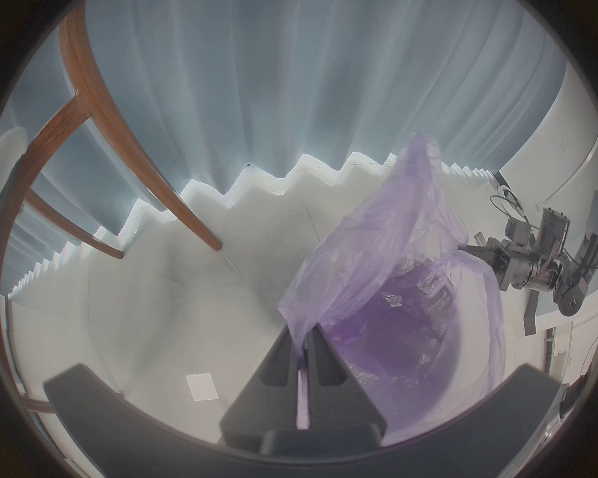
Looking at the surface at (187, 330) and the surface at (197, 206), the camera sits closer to the surface at (187, 330).
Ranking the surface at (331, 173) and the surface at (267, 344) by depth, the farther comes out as the surface at (331, 173).
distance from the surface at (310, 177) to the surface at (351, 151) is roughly 16.7 centimetres
